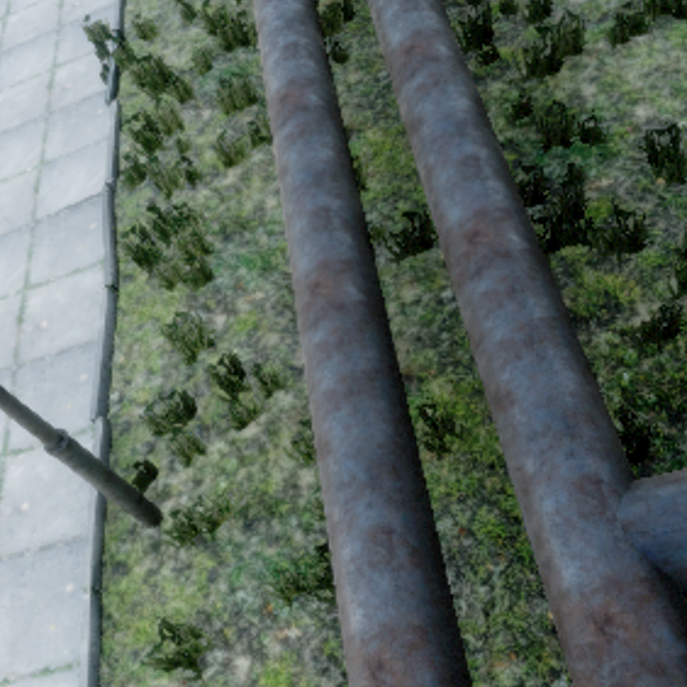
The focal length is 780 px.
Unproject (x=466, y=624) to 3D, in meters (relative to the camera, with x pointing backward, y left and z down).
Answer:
(-4.83, -0.75, 1.75)

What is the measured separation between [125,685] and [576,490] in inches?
135

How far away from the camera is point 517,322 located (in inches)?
174

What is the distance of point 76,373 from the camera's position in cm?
704

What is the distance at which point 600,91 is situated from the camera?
7.08 m

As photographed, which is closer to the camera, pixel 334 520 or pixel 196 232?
pixel 334 520

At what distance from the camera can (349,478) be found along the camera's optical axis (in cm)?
417

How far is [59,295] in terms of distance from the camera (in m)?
7.73

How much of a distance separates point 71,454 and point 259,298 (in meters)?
2.48

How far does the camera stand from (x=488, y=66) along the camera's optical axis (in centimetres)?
771

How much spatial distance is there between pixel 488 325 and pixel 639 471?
4.93ft

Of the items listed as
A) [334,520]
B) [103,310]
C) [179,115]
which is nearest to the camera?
[334,520]

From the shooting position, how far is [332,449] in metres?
4.34

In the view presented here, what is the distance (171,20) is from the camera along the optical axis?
33.1 ft

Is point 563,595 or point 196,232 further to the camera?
point 196,232

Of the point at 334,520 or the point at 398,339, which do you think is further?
the point at 398,339

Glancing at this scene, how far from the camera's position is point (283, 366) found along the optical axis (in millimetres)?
6387

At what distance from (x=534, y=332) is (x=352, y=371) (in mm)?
1038

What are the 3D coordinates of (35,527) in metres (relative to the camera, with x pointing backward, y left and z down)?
(-6.19, 2.56, 1.53)

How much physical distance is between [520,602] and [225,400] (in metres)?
2.69

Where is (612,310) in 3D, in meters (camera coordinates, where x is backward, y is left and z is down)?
(-5.80, -1.91, -0.22)

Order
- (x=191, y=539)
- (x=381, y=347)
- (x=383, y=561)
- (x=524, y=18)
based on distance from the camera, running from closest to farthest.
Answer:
(x=383, y=561), (x=381, y=347), (x=191, y=539), (x=524, y=18)

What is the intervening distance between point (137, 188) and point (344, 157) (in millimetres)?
3329
